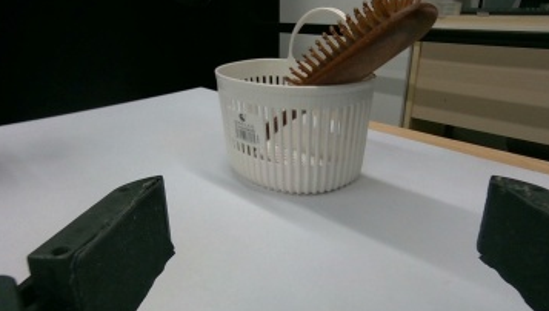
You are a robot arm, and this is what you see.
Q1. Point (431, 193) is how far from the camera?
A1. About 0.299 m.

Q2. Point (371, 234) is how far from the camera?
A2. About 0.246 m.

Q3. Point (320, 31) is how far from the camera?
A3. About 1.298 m.

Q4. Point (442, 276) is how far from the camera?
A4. About 0.203 m.

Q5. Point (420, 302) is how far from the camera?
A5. About 0.185 m.

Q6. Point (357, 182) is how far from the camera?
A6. About 0.324 m.

